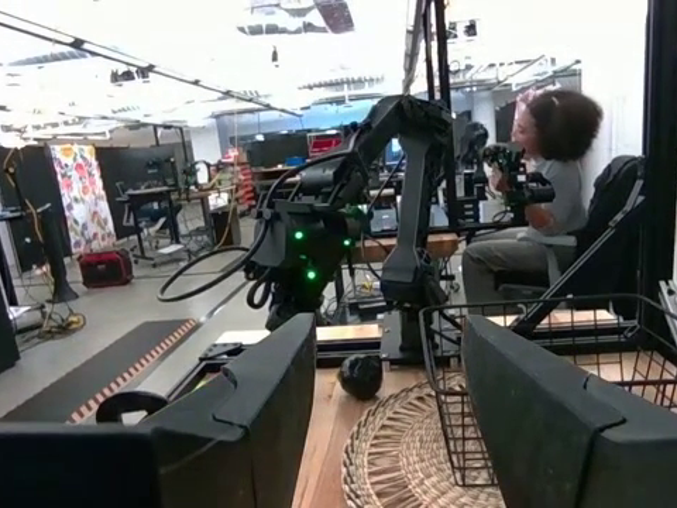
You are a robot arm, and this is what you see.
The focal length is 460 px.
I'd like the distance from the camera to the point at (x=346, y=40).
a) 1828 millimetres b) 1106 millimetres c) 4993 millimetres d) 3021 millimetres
c
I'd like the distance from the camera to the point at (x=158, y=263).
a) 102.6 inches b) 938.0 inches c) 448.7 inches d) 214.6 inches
d
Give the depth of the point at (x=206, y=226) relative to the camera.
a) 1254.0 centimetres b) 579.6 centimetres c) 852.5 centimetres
b
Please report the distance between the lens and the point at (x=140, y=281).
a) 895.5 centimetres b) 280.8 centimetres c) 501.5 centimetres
c
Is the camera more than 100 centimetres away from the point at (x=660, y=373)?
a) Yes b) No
b
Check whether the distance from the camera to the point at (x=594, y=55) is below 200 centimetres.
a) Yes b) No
b
